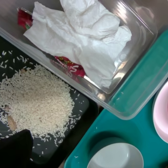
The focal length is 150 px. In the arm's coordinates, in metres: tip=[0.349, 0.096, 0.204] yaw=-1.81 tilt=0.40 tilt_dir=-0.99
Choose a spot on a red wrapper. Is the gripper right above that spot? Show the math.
Red wrapper: at (67, 65)
Spot straight below the gripper: (81, 95)
Gap right in the picture ≈ -0.014 m
Gap up in the picture ≈ 0.037 m
Picture right, in the arm's axes = (cos(yaw), sin(yaw)) = (cos(-1.81), sin(-1.81)) = (-0.237, -0.972)
Picture up, in the arm's axes = (-sin(yaw), cos(yaw)) = (0.972, -0.237)
Move = gap right · picture right + gap up · picture up = -0.014 · (-0.237, -0.972) + 0.037 · (0.972, -0.237) = (0.039, 0.005) m
New position = tip + move = (0.349, 0.096) + (0.039, 0.005) = (0.388, 0.101) m
Length of the move = √(0.039² + 0.005²) = 0.039 m
Lined up (within 0.02 m)? 0.039 ≥ 0.02, so no
